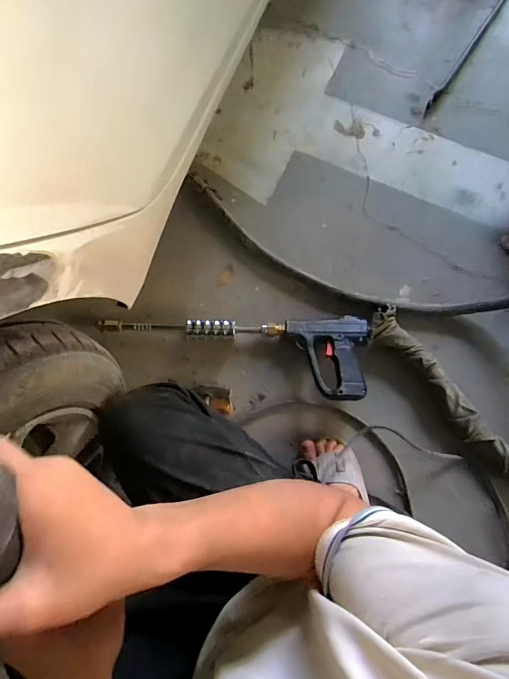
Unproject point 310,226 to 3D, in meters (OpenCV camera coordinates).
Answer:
(0.115, -0.233, 0.809)

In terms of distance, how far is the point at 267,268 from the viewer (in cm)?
81.0

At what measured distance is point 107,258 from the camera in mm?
419

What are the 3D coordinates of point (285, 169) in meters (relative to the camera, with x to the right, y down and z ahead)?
(0.064, -0.357, 0.822)

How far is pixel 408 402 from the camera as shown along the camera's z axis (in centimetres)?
72.6

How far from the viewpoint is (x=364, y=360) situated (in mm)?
786

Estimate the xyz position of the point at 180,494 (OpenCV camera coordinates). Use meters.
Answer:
(-0.093, 0.195, 0.492)

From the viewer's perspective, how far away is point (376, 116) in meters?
0.802

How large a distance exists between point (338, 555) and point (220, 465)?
0.747ft

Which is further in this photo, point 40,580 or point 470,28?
point 470,28

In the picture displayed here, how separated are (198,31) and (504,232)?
621 mm

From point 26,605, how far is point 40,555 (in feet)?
0.073

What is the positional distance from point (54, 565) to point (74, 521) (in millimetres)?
22

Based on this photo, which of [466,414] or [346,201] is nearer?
[466,414]

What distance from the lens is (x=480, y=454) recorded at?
695 mm

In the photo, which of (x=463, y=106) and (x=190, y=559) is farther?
(x=463, y=106)

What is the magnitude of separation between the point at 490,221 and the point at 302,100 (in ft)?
1.485

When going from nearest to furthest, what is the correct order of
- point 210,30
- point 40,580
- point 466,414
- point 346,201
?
point 40,580
point 210,30
point 466,414
point 346,201

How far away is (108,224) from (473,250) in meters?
0.678

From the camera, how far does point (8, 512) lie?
0.198 m

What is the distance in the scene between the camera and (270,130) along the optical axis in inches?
32.80

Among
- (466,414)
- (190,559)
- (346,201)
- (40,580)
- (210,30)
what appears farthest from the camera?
(346,201)

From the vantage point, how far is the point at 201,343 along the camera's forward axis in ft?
2.599
